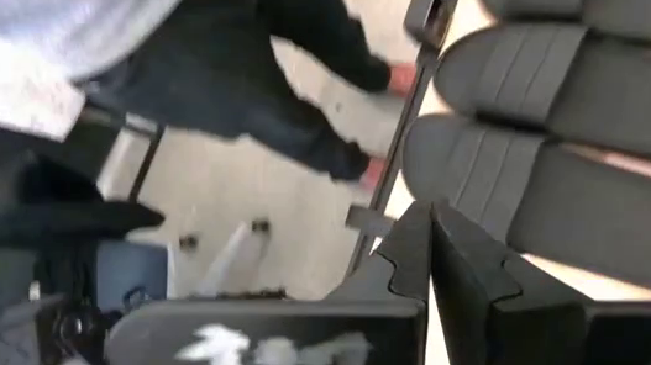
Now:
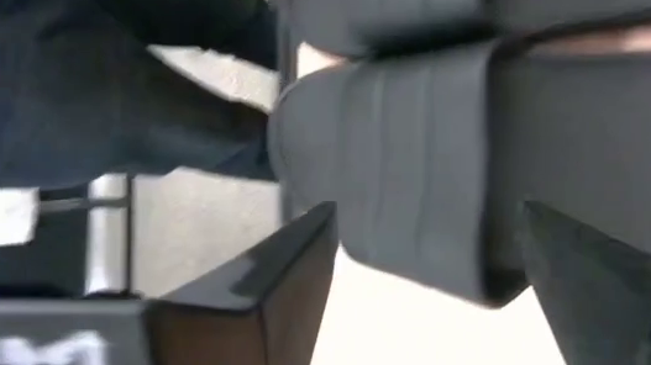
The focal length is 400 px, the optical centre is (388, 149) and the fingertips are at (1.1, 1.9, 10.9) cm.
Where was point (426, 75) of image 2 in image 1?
[509, 140]
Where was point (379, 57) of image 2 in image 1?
[479, 119]
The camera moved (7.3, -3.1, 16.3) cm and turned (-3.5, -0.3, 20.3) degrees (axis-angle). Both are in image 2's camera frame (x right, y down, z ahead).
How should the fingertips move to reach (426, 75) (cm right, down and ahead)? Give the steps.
Match in image 1: (509, 140)
Lens distortion: small
With the camera's turn undone = (509, 140) rotated by (3.5, 0.3, -20.3) degrees = (497, 74)
Parallax in x = 497 - 426 = 71 px
Pixels from centre = 497 - 388 = 109 px
Depth = (focal length * move right - pixels from centre * move ahead) / parallax = (400 * 7.3 - 109 * 16.3) / 71 = (2920 - 1776.7) / 71 = 1143.3 / 71 = 16.1 cm
Right of the camera = (x - centre x) * depth / focal length = (426 - 388) * 16.1 / 400 = 1.5 cm
Down from the camera = (y - centre y) * depth / focal length = (75 - 149) * 16.1 / 400 = -3.0 cm
From the fingertips = (right, down, depth) - fingertips = (1.5, -3.0, 16.1) - (1.1, 1.9, 10.9) = (0.4, -4.9, 5.2) cm
If I closed now, would that point be between the fingertips? no
